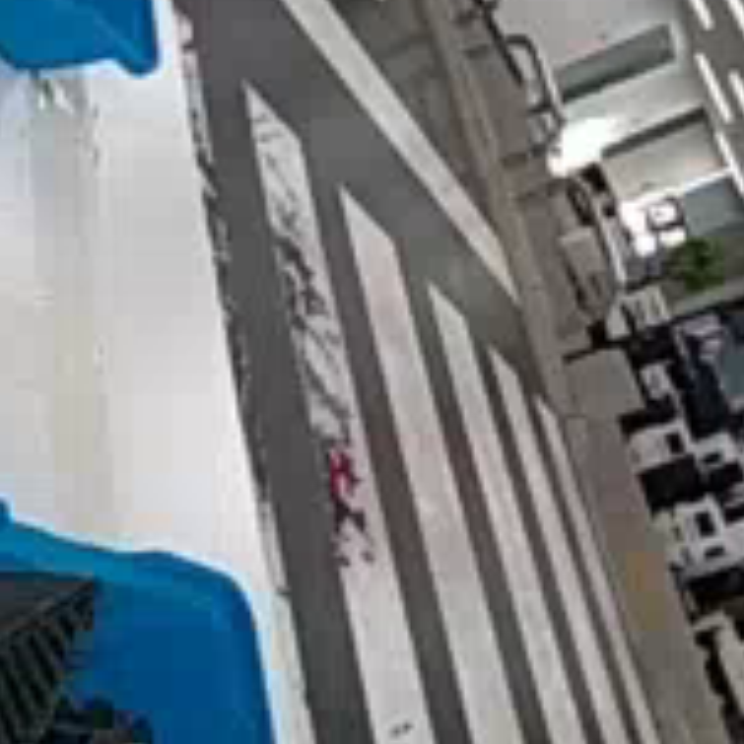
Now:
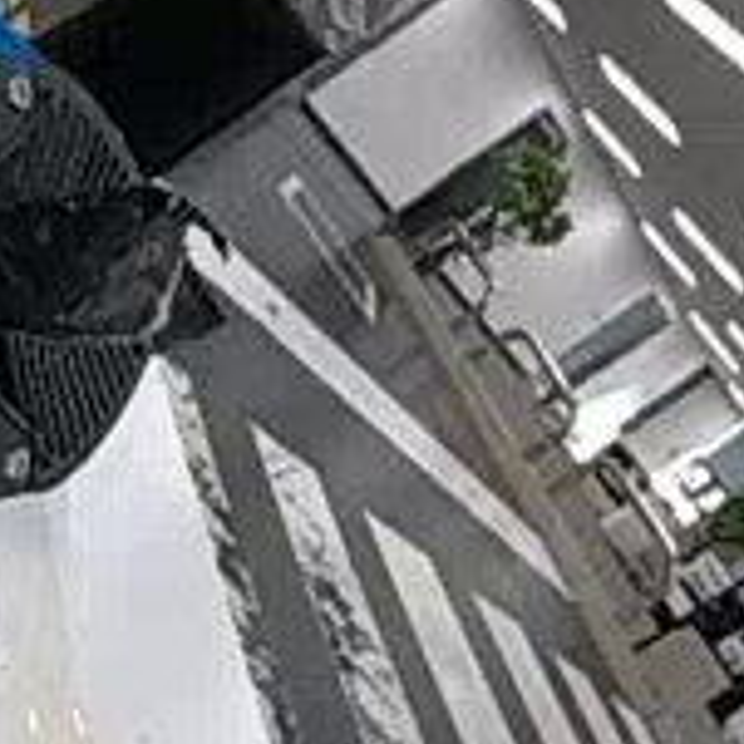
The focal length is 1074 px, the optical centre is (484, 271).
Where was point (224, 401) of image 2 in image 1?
[221, 56]
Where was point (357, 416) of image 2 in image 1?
[347, 92]
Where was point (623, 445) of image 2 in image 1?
[600, 169]
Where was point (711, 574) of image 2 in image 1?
[653, 306]
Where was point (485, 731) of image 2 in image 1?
[413, 402]
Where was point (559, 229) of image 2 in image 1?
out of view
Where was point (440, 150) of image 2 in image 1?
out of view
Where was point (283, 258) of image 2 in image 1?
out of view
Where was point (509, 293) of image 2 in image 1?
out of view
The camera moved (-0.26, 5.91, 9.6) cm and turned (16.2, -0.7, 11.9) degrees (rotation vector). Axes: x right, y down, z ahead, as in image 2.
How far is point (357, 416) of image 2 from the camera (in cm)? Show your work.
Match in image 1: (347, 92)
Lens distortion: small
Without the rotation = (347, 92) rotated by (-16.2, 0.7, -11.9) degrees = (358, 426)
Shift in y = 426 - 416 = 10 px
Pixels from centre = 426 - 271 = 155 px
Depth = (focal length · move down - pixels from centre · move ahead) / shift = (1074 · 5.91 - 155 · 9.6) / 10 = (6347.34 - 1488) / 10 = 4859.34 / 10 = 485.9 cm
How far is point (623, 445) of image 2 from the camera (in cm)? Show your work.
Match in image 1: (600, 169)
Lens distortion: small
Without the rotation = (600, 169) rotated by (-16.2, 0.7, -11.9) degrees = (623, 450)
Shift in y = 450 - 445 = 5 px, too small to triangulate
Estimated depth ≈ 795.3 cm
